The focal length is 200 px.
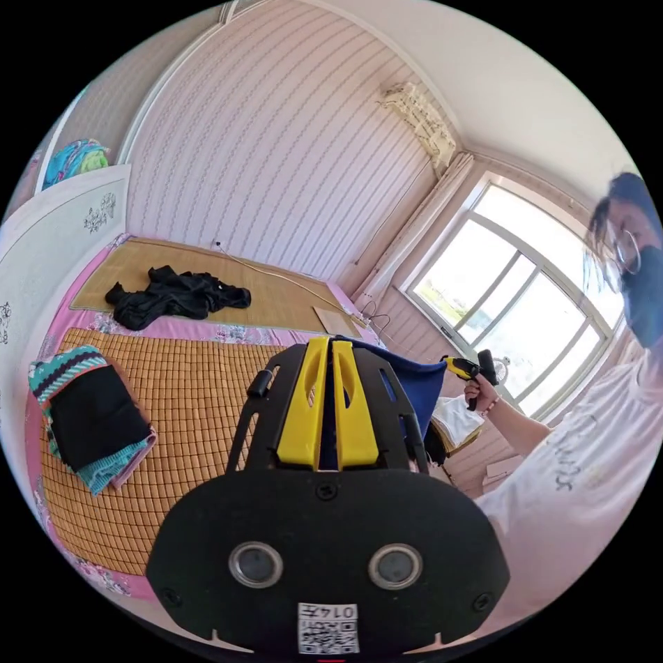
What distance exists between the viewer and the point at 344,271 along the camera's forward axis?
2323mm

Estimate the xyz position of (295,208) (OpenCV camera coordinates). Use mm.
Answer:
(-324, -1113, 1565)

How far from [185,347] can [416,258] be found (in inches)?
95.45

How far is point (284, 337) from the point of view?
1134 mm

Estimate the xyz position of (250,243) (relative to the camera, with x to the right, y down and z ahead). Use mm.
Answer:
(-738, -802, 1601)

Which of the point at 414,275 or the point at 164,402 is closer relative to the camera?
the point at 164,402

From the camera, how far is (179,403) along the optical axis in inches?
21.26

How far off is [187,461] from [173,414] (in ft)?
0.549

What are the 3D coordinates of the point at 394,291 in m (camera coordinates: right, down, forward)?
(0.785, -0.499, 2.352)

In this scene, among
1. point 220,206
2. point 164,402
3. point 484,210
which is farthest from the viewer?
point 484,210

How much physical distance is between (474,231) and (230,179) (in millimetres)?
2571

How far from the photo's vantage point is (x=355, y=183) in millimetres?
1592

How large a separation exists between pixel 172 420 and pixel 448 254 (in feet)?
9.155

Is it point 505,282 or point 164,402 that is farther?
point 505,282

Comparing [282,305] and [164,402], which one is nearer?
[164,402]

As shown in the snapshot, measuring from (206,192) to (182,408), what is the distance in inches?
60.35

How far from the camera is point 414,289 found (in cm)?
233.4

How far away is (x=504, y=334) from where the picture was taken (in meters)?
1.541

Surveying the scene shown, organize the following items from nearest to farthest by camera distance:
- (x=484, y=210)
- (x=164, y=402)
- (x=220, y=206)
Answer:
(x=164, y=402) < (x=220, y=206) < (x=484, y=210)

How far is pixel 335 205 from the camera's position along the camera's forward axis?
5.561 feet

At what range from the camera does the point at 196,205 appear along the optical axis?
3.732 ft

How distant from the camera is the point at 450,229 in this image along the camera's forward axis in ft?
6.416

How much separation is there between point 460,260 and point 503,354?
116.8cm
